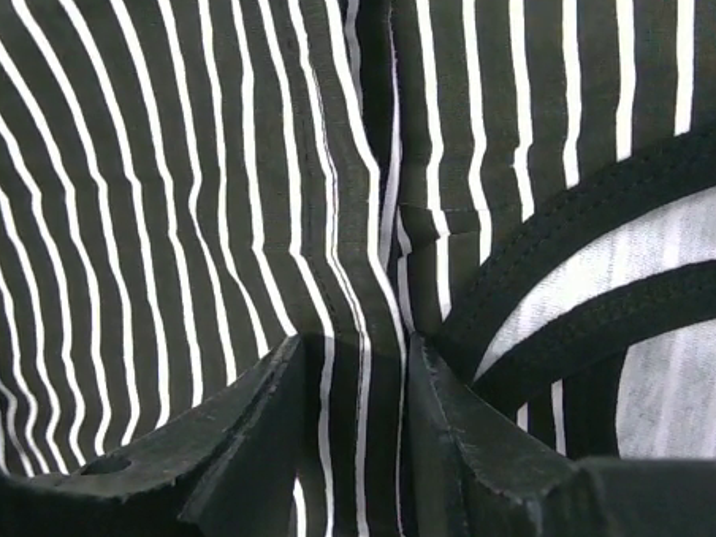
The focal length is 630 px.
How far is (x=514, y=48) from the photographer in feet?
0.41

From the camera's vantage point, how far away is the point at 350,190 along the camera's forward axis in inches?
5.25

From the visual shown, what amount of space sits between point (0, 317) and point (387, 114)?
0.437 ft

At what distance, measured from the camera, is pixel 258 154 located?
0.471 ft

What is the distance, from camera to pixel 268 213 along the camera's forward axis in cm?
14.5

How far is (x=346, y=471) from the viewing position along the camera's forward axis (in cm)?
14.7

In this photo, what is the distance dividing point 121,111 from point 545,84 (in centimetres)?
10.0

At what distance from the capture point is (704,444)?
0.13 m

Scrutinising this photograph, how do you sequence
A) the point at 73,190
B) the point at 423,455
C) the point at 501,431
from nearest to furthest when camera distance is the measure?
the point at 501,431 → the point at 423,455 → the point at 73,190

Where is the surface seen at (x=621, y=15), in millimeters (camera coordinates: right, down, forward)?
(50, -48, 116)

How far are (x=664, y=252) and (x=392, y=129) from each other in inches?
2.40

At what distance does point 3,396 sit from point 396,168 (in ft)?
0.48

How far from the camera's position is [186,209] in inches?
6.18

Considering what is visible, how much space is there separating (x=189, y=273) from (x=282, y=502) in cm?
6.5

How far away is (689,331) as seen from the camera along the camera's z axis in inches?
5.09

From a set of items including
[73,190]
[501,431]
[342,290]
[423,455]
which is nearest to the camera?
[501,431]

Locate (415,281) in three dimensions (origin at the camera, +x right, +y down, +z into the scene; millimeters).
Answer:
(13, 3, 139)

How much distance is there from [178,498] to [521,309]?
0.09 meters

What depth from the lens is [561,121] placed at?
0.12m

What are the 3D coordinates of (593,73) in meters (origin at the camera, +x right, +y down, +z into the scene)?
(0.046, -0.038, 0.120)

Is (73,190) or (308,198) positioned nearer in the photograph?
(308,198)

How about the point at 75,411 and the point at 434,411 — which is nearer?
the point at 434,411

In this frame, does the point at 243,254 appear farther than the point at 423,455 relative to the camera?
Yes
